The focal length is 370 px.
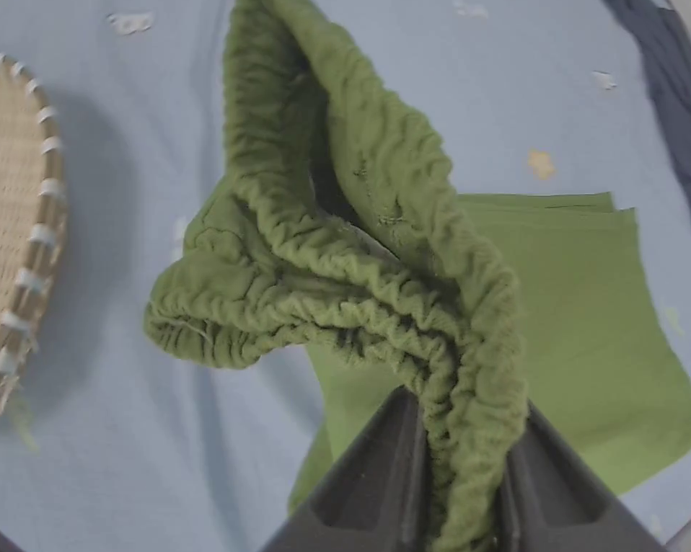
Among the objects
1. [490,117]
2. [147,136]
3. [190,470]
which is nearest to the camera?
[190,470]

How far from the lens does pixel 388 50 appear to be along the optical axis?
34.7cm

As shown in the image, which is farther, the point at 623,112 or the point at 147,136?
the point at 623,112

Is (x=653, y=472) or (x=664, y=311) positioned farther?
(x=664, y=311)

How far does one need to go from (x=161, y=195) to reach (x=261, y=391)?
158 mm

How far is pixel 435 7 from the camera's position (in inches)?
14.81

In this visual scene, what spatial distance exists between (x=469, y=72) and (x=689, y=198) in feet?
1.177

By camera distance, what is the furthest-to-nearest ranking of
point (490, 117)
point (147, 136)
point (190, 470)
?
point (490, 117), point (147, 136), point (190, 470)

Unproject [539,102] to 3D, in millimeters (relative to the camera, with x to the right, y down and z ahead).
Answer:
(221, -200, 363)

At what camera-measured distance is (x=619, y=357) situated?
27.6cm

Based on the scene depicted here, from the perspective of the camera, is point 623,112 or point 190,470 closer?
point 190,470

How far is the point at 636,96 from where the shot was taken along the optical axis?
0.402m

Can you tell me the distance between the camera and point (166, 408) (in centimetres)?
25.0

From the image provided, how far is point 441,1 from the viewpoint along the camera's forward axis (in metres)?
0.382

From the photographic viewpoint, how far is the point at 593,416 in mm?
252

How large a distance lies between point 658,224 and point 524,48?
292mm

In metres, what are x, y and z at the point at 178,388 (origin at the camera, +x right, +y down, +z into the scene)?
(-0.113, 0.076, 0.253)

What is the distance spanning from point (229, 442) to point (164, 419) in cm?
4.4

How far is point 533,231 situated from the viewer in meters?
0.292

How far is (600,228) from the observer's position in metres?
0.307

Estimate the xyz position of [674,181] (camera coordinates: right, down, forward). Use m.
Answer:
(0.443, -0.112, 0.369)

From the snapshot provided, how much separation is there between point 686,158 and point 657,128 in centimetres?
6.5

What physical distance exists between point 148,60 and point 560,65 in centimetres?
48.8
